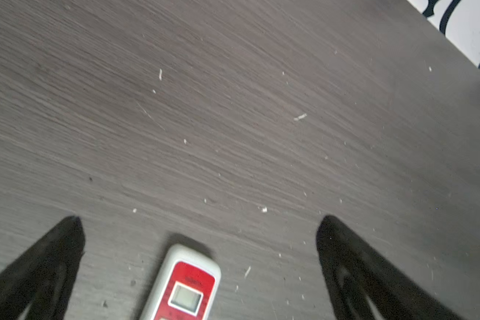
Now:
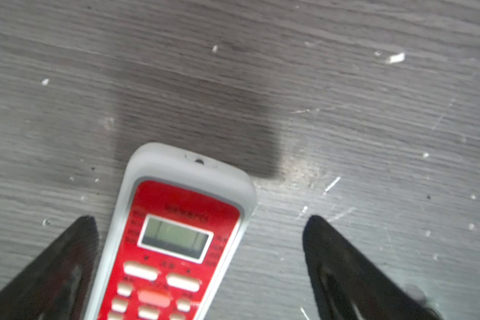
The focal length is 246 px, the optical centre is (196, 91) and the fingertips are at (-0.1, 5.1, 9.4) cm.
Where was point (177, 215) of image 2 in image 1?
[189, 282]
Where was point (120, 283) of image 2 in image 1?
out of view
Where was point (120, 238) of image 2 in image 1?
[160, 299]
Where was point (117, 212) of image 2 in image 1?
[157, 285]
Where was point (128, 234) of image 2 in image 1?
[164, 296]
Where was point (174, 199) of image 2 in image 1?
[189, 273]
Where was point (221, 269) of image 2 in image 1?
[205, 319]
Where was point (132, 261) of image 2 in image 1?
[164, 315]
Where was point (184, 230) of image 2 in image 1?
[190, 293]
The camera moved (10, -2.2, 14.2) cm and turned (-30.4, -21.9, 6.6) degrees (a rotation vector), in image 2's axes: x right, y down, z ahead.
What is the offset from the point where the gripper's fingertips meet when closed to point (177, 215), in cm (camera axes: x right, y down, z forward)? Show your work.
Match in image 1: (189, 282)
Lens distortion: small
Without the rotation = (189, 282) rotated by (30.4, 21.9, -6.6) degrees = (292, 123)
Disparity in x = 292 - 177 = 115 px
Pixels from centre = 292 - 196 = 96 px
Depth = (focal length * move right - pixels from centre * move ahead) / disparity = (246 * 10 - 96 * 14.2) / 115 = (2460 - 1363.2) / 115 = 1096.8 / 115 = 9.5 cm
Right of the camera ~ -0.7 cm
Down from the camera ~ 4.5 cm
Offset = (right, down, depth) - fingertips = (-0.7, 4.5, 9.5) - (-0.1, 5.1, 9.4) = (-0.6, -0.6, 0.1) cm
Between the fingers? yes
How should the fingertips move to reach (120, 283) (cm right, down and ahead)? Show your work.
Match in image 1: out of view, so can't triangulate
Depth by eye ~ 10.5 cm
Right of the camera ~ -3.3 cm
Down from the camera ~ 7.7 cm
Offset = (right, down, depth) - fingertips = (-3.3, 7.7, 10.5) - (-0.1, 5.1, 9.4) = (-3.2, 2.6, 1.1) cm
Between the fingers? no
